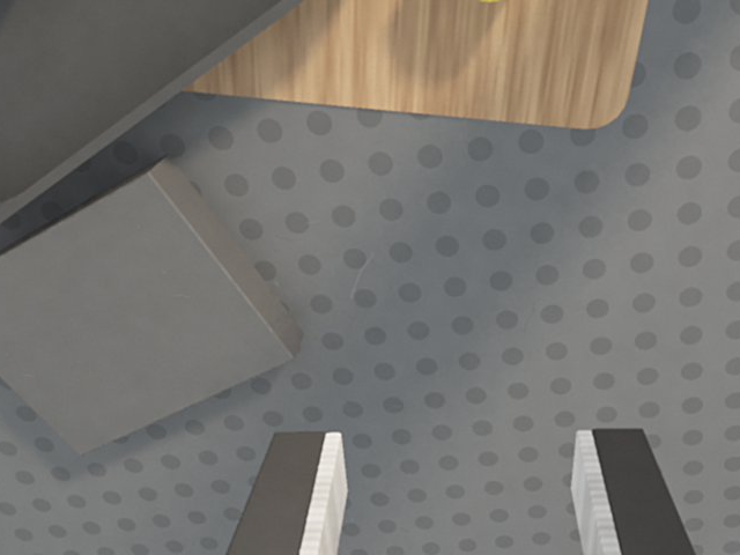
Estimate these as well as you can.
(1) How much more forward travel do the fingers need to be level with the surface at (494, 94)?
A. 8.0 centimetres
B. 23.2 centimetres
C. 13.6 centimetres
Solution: B
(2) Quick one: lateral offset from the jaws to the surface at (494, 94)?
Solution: 1.7 centimetres right
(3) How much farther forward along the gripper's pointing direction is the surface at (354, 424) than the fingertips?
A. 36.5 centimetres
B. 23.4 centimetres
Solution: B
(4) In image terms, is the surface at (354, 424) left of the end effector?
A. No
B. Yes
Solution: B
